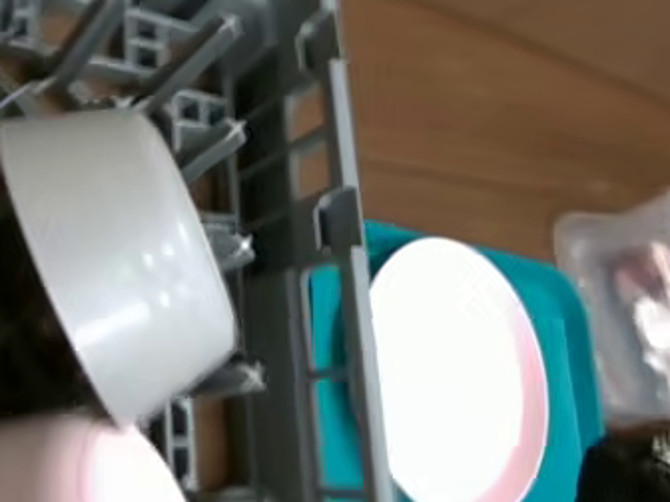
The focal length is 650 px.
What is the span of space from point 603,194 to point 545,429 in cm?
28.7

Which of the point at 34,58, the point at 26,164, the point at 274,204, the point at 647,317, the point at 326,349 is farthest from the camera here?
the point at 647,317

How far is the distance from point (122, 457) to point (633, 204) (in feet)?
2.166

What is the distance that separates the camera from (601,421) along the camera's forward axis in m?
0.554

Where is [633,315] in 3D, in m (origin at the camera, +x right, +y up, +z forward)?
(0.242, -0.053, 0.558)

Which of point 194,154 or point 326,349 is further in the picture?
point 326,349

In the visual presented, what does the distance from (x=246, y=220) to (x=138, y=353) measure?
17.2cm

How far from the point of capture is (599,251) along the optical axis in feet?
1.903

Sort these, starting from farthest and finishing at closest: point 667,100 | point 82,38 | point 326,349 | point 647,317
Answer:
point 667,100 > point 647,317 > point 326,349 > point 82,38

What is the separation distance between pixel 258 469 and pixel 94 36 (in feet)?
0.708

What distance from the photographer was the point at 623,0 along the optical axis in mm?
599

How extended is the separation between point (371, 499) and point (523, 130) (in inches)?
17.14

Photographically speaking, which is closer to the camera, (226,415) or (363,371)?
(363,371)

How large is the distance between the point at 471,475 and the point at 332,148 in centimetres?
26.4

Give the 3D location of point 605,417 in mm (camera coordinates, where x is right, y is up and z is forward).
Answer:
(226, -141, 575)

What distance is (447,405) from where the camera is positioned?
45.2 cm

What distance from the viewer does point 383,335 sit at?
0.425 meters

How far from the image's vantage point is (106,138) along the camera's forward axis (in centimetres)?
19.3

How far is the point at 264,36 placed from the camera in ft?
1.146

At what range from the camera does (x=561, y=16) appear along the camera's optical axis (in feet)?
2.009

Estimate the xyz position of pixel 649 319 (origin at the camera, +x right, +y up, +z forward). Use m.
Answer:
(0.249, -0.055, 0.546)

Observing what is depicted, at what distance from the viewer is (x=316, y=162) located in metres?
0.326

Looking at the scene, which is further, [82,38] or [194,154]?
[194,154]
